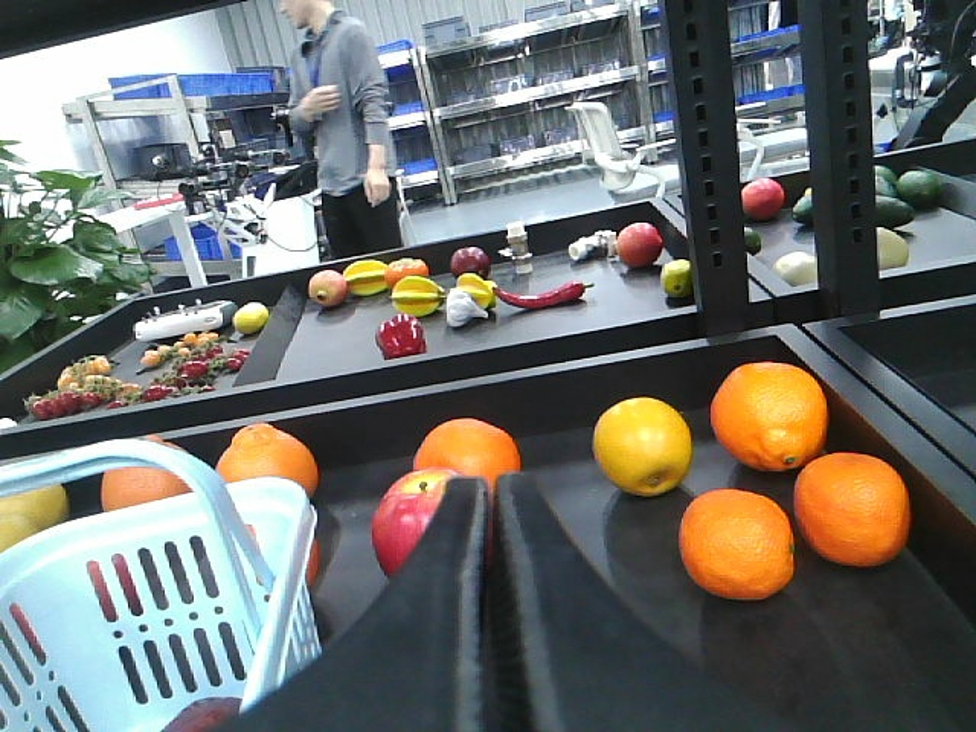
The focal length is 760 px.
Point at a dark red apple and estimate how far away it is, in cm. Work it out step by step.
Pixel: (468, 258)
Opposite edges: (450, 261), (490, 261)
Span in the image = 490 - 450 = 40 px
True span: about 7.7 cm
Distance = focal length * true span / span in the image = 760 * 7.7 / 40 = 146.3 cm
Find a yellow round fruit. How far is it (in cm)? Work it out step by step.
Pixel: (642, 435)
Opposite edges: (592, 446), (691, 446)
Span in the image = 691 - 592 = 99 px
True span: about 8.4 cm
Distance = focal length * true span / span in the image = 760 * 8.4 / 99 = 64.5 cm
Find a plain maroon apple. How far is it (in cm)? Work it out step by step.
Pixel: (407, 504)
Opposite edges: (377, 558), (431, 468)
Span in the image = sqrt((431 - 377)^2 + (558 - 468)^2) = 105 px
True span: about 8.2 cm
Distance = focal length * true span / span in the image = 760 * 8.2 / 105 = 59.4 cm
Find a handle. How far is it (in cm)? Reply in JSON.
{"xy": [63, 465], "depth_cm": 32.3}
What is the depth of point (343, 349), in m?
1.259
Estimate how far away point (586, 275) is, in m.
1.386
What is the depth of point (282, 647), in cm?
35.7
